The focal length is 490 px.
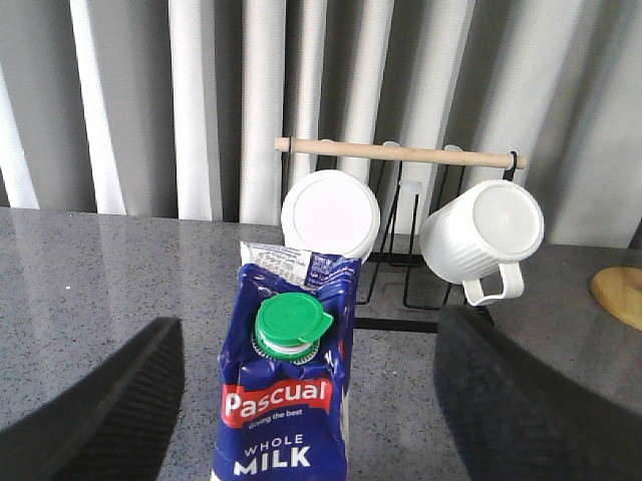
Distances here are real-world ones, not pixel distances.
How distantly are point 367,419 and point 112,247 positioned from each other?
1.215 feet

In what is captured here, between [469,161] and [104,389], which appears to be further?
[469,161]

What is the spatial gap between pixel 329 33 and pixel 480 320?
0.493 m

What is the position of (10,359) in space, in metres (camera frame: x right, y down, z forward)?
(-0.272, 0.123, 0.434)

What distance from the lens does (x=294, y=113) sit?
1.874 ft

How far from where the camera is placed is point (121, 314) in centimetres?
49.5

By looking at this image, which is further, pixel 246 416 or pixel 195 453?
pixel 195 453

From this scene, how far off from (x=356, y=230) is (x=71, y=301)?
0.307m

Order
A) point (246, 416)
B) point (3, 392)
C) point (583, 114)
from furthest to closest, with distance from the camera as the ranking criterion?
point (583, 114), point (3, 392), point (246, 416)

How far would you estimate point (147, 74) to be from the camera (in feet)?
1.937

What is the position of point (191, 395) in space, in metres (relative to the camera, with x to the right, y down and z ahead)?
(-0.109, 0.148, 0.414)

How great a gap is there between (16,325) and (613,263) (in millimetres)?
715

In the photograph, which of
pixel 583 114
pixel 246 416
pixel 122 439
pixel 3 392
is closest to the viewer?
pixel 122 439

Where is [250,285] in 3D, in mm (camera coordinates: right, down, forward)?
(-34, 32, 234)

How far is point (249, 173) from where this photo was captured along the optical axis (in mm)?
632

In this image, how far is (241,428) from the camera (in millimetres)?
215

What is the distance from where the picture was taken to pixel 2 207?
0.657 metres

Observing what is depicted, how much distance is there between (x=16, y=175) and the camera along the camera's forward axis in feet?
2.079

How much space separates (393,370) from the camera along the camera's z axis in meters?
0.457

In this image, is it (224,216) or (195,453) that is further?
(224,216)

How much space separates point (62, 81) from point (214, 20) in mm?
212

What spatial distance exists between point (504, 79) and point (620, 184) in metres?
0.225

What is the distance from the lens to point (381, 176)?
0.619 m
